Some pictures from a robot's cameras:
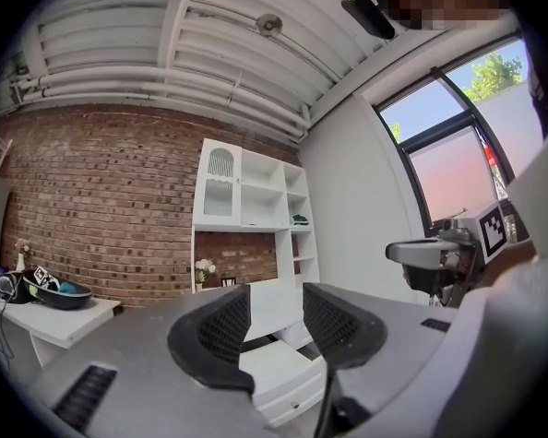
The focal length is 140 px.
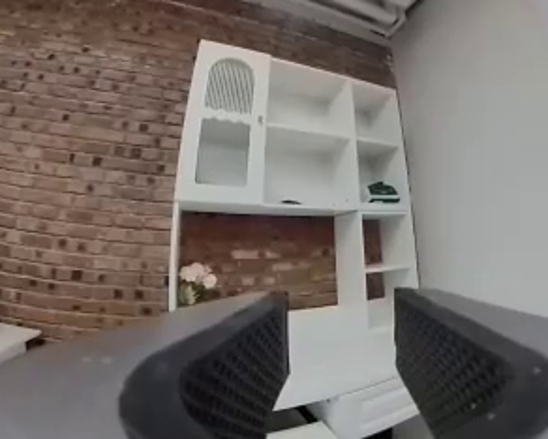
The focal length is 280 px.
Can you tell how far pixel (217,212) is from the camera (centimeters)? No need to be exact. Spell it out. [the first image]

ninety-one centimetres

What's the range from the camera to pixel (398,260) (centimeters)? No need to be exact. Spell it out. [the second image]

one hundred thirty-eight centimetres

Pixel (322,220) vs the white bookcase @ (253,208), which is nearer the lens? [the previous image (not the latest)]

the white bookcase @ (253,208)

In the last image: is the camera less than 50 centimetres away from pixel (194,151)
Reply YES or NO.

NO

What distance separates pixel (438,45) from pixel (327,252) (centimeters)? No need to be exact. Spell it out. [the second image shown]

one hundred fifty centimetres

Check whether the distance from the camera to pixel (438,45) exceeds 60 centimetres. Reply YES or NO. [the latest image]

YES

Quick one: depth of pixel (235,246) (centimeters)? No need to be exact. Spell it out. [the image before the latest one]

one hundred twenty-two centimetres

